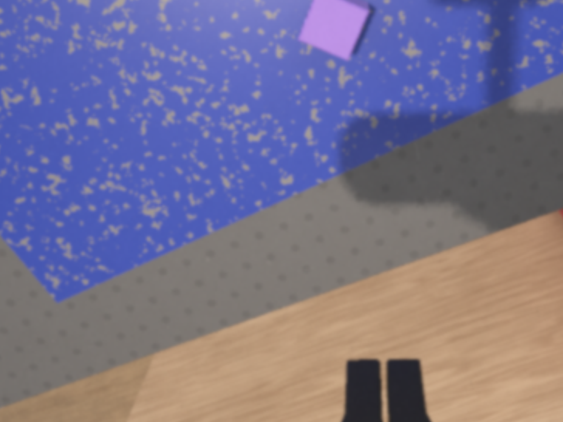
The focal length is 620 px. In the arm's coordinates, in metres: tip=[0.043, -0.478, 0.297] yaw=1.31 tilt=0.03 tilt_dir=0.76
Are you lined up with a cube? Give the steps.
Cube: at (334, 20)
Going straight down, the gripper lands at: (358, 61)
Error right in the image ≈ -0.013 m
Error up in the image ≈ 0.032 m
Image right, in the arm's axes = (cos(yaw), sin(yaw)) = (cos(1.31), sin(1.31)) = (0.258, 0.966)
Image up, in the arm's axes = (-sin(yaw), cos(yaw)) = (-0.966, 0.258)
Move = error right × image right + error up × image up = -0.013 × (0.258, 0.966) + 0.032 × (-0.966, 0.258) = (-0.034, -0.004) m
Target = tip + move = (0.043, -0.478) + (-0.034, -0.004) = (0.009, -0.482) m
Distance to move = √((-0.034)² + (-0.004)²) = 0.034 m
Lined up (within 0.02 m)? 0.034 ≥ 0.02, so no
